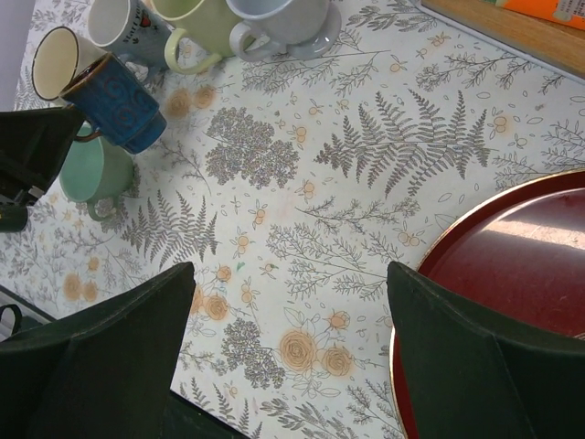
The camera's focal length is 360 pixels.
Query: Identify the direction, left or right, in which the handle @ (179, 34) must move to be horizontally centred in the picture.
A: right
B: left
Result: A
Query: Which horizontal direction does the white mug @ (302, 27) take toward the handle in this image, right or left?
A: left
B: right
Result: A
